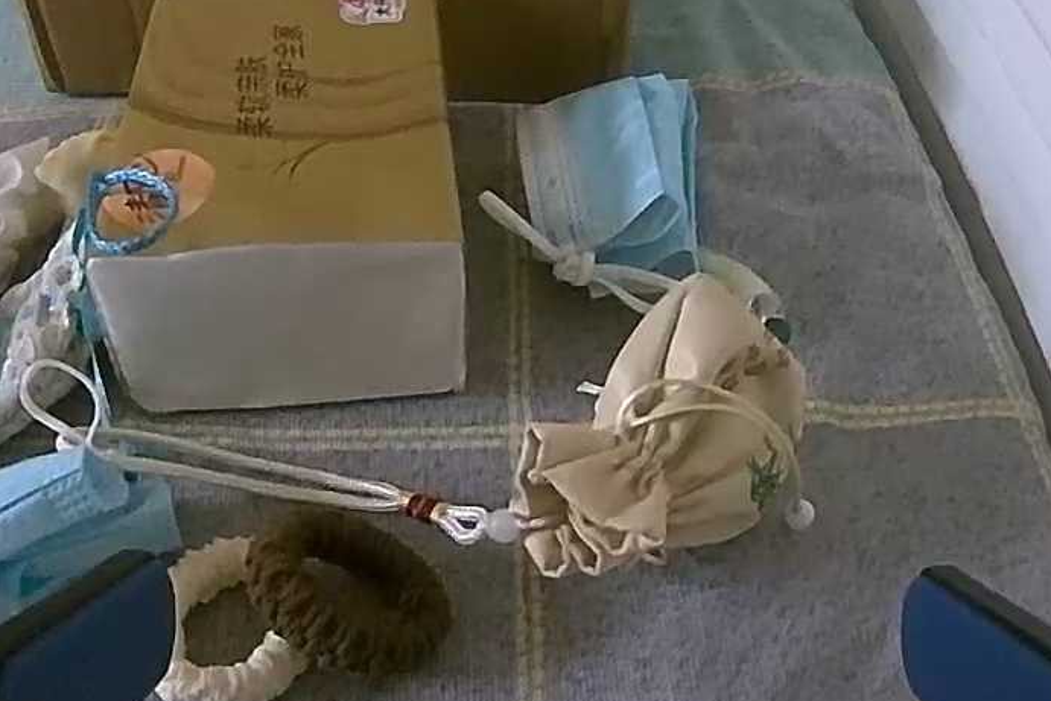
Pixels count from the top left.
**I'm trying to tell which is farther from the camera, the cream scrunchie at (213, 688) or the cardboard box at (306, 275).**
The cardboard box.

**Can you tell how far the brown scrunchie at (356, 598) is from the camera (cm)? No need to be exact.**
Around 25 cm.

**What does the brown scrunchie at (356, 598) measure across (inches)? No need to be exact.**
Around 2 in.

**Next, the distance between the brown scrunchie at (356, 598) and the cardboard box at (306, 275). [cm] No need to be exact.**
Around 8 cm.

